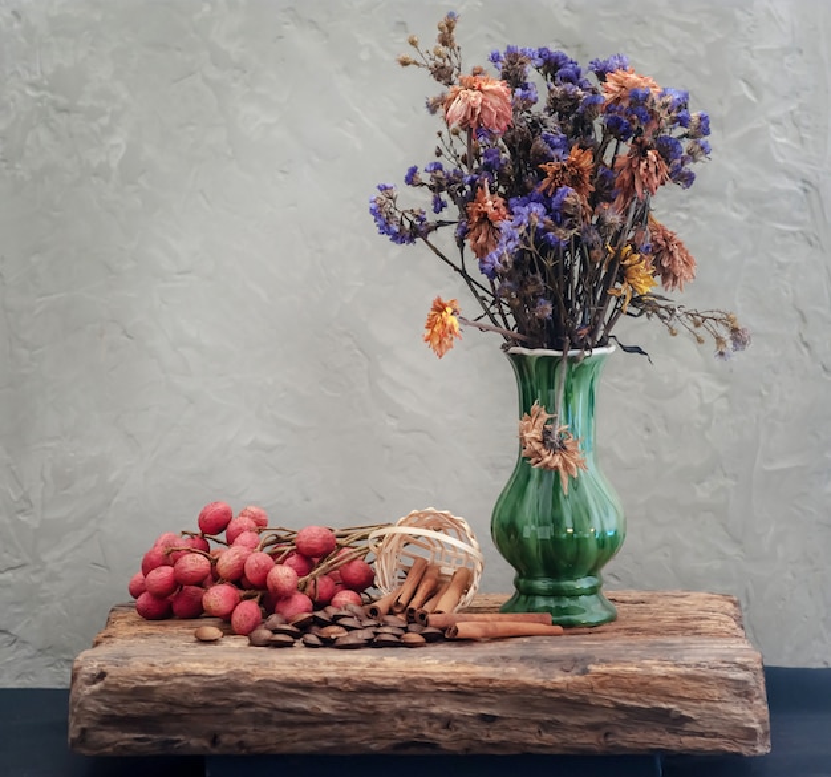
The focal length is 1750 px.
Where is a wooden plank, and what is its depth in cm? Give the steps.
Location: (430, 692)
Endpoints: (75, 697), (759, 682)
Span in pixels = √((759 − 75)² + (697 − 682)²) = 684 px
Real span ≈ 52.5 cm
Distance from the camera = focal length × real span ÷ span in pixels = 1750 × 52.5 ÷ 684 = 134.3 cm
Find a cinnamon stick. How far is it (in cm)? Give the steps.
Location: (485, 618)
Endpoints: (425, 619), (550, 616)
Span in pixels = √((550 − 425)² + (619 − 616)²) = 125 px
Real span ≈ 10.2 cm
Distance from the camera = focal length × real span ÷ span in pixels = 1750 × 10.2 ÷ 125 = 142.8 cm
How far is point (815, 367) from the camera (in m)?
1.675
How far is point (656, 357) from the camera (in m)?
1.690
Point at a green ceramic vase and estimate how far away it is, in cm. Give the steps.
Location: (555, 516)
Endpoints: (555, 351), (563, 624)
Span in pixels = √((563 − 555)² + (624 − 351)²) = 273 px
Real span ≈ 22.7 cm
Distance from the camera = focal length × real span ÷ span in pixels = 1750 × 22.7 ÷ 273 = 145.5 cm
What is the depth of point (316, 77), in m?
1.683
